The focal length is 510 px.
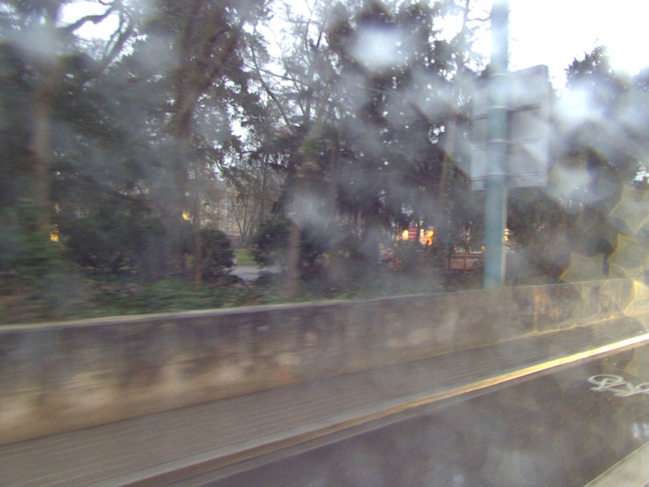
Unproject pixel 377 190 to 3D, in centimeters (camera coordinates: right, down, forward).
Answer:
(167, -160, 1611)

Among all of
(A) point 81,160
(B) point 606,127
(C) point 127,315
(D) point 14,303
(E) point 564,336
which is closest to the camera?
(D) point 14,303

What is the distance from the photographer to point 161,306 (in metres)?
5.87

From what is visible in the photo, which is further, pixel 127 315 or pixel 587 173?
pixel 587 173

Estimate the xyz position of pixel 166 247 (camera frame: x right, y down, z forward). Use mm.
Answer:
(-3816, 98, 12379)

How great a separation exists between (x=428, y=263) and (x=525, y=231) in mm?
3334

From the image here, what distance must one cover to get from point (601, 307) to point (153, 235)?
32.0 ft

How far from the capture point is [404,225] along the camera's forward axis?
1846cm

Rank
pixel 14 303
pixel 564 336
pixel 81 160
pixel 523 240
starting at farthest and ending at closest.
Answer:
1. pixel 523 240
2. pixel 564 336
3. pixel 81 160
4. pixel 14 303

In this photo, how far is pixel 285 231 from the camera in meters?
14.2

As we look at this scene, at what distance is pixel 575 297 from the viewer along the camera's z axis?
9044mm

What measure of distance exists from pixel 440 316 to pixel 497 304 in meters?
1.35

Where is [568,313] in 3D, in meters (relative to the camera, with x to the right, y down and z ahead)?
(4.29, 1.18, 8.93)

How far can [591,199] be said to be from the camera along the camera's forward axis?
15832mm

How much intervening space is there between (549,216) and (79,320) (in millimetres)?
10958

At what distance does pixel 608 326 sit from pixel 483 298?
3980 millimetres

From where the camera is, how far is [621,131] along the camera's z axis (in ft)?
46.5

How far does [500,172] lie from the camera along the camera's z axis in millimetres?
8352

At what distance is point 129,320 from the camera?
19.3ft

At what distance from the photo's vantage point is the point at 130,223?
12459 millimetres

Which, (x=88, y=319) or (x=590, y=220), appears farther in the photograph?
(x=590, y=220)

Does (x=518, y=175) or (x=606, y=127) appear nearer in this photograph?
(x=518, y=175)

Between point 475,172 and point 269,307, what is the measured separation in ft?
15.4
